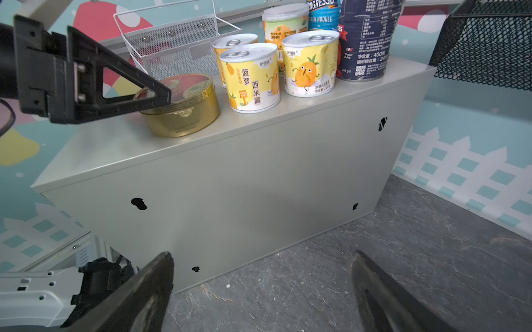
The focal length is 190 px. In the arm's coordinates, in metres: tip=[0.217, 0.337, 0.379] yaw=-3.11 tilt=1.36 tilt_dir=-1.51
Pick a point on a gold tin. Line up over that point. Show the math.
Gold tin: pixel (178, 119)
Where the gripper would land: below the image
Offset right in the image ≈ -0.093 m
Offset up in the image ≈ 0.153 m
Image right, in the arm's axes = (cos(yaw), sin(yaw)) = (cos(-3.11), sin(-3.11)) = (-1.000, -0.032)
Image up, in the arm's axes = (-sin(yaw), cos(yaw)) = (0.032, -1.000)
Move = offset right * image right + offset up * image up = -0.093 * (-1.000, -0.032) + 0.153 * (0.032, -1.000) = (0.098, -0.150) m
Target = tip + move = (0.217, 0.337) + (0.098, -0.150) = (0.315, 0.187) m
Length of the move = sqrt(0.098^2 + (-0.150)^2) = 0.179 m
Lined up before the move (within 0.02 m)? 0.179 >= 0.02, so no
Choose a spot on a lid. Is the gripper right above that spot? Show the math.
Lid: pixel (239, 56)
Where the gripper would land: below the image
Offset right in the image ≈ -0.019 m
Offset up in the image ≈ 0.214 m
Image right, in the arm's axes = (cos(yaw), sin(yaw)) = (cos(-3.11), sin(-3.11)) = (-1.000, -0.032)
Image up, in the arm's axes = (-sin(yaw), cos(yaw)) = (0.032, -1.000)
Move = offset right * image right + offset up * image up = -0.019 * (-1.000, -0.032) + 0.214 * (0.032, -1.000) = (0.026, -0.213) m
Target = tip + move = (0.217, 0.337) + (0.026, -0.213) = (0.243, 0.124) m
Length of the move = sqrt(0.026^2 + (-0.213)^2) = 0.215 m
Lined up (within 0.02 m)? 0.215 >= 0.02, so no
